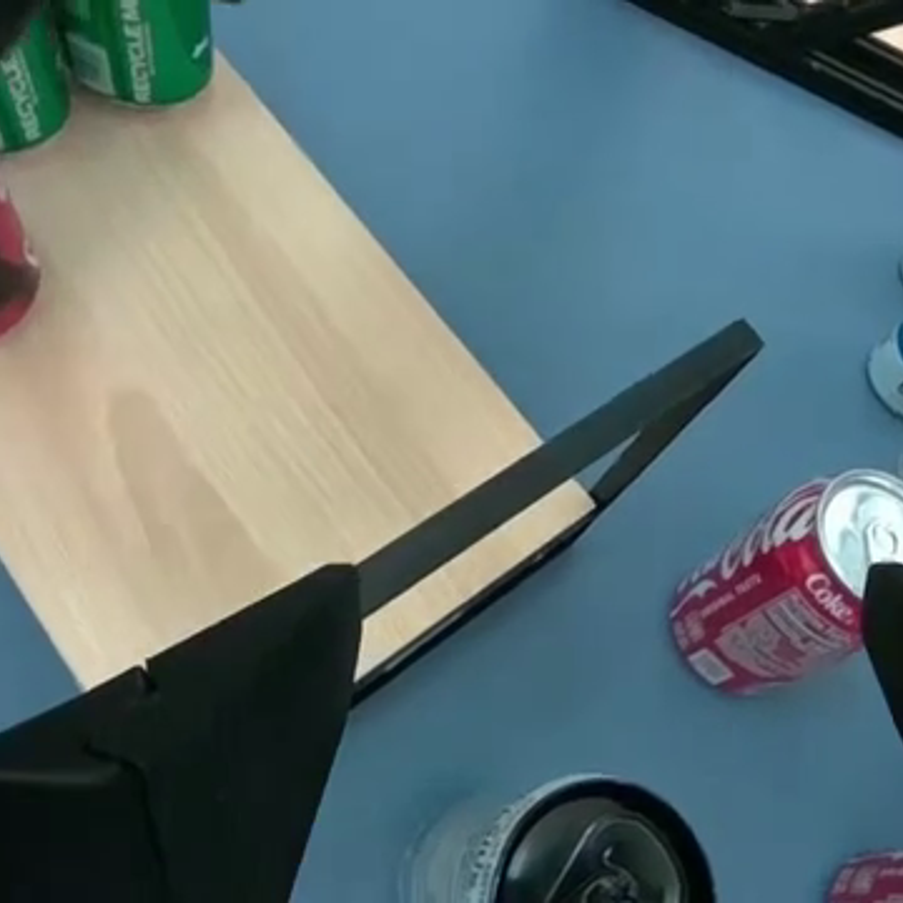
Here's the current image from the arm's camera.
**How far are you from the silver can at (558, 849)? Measure from the fingertips. Tell me briefly.**
Around 100 mm to the silver can at (558, 849).

